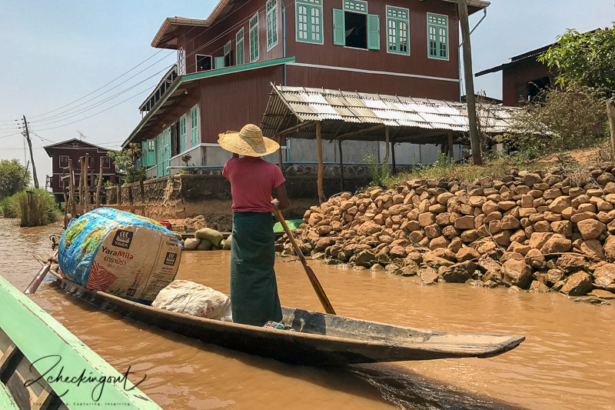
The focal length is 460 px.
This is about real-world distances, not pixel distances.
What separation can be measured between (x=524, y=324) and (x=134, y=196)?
19.4 metres

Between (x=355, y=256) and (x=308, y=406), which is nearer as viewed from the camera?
(x=308, y=406)

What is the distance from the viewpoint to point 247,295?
410 centimetres

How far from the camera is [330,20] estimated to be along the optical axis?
16625 millimetres

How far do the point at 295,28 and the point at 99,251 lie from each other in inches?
504

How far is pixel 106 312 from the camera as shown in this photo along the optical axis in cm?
534

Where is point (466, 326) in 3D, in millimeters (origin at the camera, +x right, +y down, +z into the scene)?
(1654, 1265, 4840)

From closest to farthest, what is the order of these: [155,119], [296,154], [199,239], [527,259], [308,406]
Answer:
[308,406], [527,259], [199,239], [296,154], [155,119]

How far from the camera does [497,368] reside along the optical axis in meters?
3.69

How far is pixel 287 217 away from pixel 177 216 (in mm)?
3532

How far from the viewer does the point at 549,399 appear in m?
3.10

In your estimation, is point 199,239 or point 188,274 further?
point 199,239

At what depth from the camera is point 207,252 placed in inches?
485

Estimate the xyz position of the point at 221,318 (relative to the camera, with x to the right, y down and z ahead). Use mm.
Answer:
(-904, 1181, 4855)

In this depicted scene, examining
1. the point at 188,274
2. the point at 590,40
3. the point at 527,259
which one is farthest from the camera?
the point at 590,40

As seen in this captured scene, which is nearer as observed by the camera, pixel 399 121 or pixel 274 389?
pixel 274 389

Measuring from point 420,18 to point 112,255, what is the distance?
16.6 metres

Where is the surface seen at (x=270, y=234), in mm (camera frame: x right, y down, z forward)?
(-328, 262, 4172)

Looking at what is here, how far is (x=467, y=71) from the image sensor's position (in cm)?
1087

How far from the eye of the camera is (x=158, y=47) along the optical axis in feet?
78.8

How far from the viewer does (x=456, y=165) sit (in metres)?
11.5

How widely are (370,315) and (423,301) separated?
973 mm

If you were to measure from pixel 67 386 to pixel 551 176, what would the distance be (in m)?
7.40
